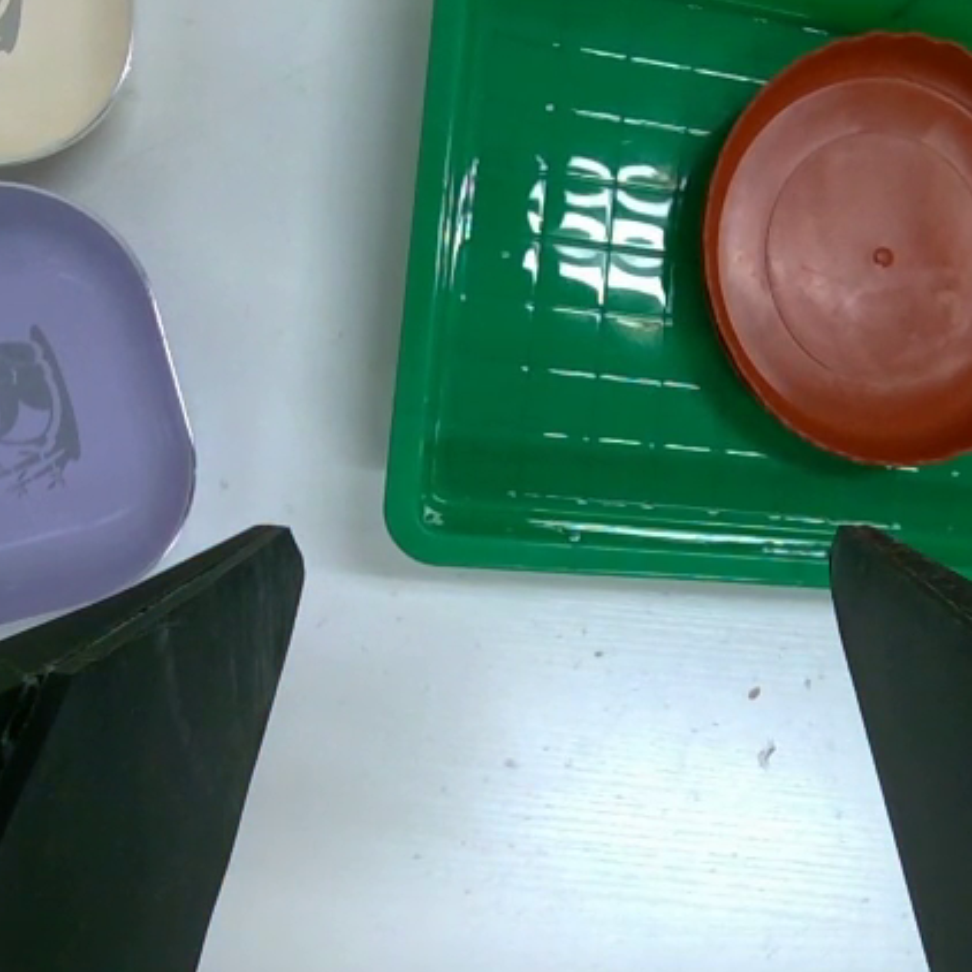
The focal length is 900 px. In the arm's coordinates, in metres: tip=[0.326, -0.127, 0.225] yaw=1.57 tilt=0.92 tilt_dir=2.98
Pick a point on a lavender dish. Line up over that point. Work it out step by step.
Lavender dish: pixel (24, 454)
Where the gripper would land: (477, 495)
Gap right in the image ~ -0.164 m
Gap up in the image ~ 0.017 m
Image right, in the arm's axes = (cos(yaw), sin(yaw)) = (cos(1.57), sin(1.57)) = (0.001, 1.000)
Image up, in the arm's axes = (-sin(yaw), cos(yaw)) = (-1.000, 0.001)
Move = gap right * image right + gap up * image up = -0.164 * (0.001, 1.000) + 0.017 * (-1.000, 0.001) = (-0.017, -0.164) m
New position = tip + move = (0.326, -0.127) + (-0.017, -0.164) = (0.309, -0.291) m
Length of the move = sqrt((-0.017)**2 + (-0.164)**2) = 0.165 m
Lined up already (within 0.02 m)? 0.165 >= 0.02, so no
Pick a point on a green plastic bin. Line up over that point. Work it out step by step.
Green plastic bin: pixel (581, 431)
Where the gripper would land: (477, 495)
Gap right in the image ~ 0.041 m
Gap up in the image ~ 0.024 m
Image right, in the arm's axes = (cos(yaw), sin(yaw)) = (cos(1.57), sin(1.57)) = (0.001, 1.000)
Image up, in the arm's axes = (-sin(yaw), cos(yaw)) = (-1.000, 0.001)
Move = gap right * image right + gap up * image up = 0.041 * (0.001, 1.000) + 0.024 * (-1.000, 0.001) = (-0.024, 0.041) m
New position = tip + move = (0.326, -0.127) + (-0.024, 0.041) = (0.302, -0.086) m
Length of the move = sqrt((-0.024)**2 + 0.041**2) = 0.048 m
Lined up already (within 0.02 m)? 0.048 >= 0.02, so no
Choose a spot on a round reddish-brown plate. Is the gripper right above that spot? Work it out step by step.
Round reddish-brown plate: pixel (894, 236)
Where the gripper would land: (477, 495)
Gap right in the image ~ 0.175 m
Gap up in the image ~ 0.106 m
Image right, in the arm's axes = (cos(yaw), sin(yaw)) = (cos(1.57), sin(1.57)) = (0.001, 1.000)
Image up, in the arm's axes = (-sin(yaw), cos(yaw)) = (-1.000, 0.001)
Move = gap right * image right + gap up * image up = 0.175 * (0.001, 1.000) + 0.106 * (-1.000, 0.001) = (-0.106, 0.175) m
New position = tip + move = (0.326, -0.127) + (-0.106, 0.175) = (0.220, 0.048) m
Length of the move = sqrt((-0.106)**2 + 0.175**2) = 0.205 m
Lined up (within 0.02 m)? 0.205 >= 0.02, so no
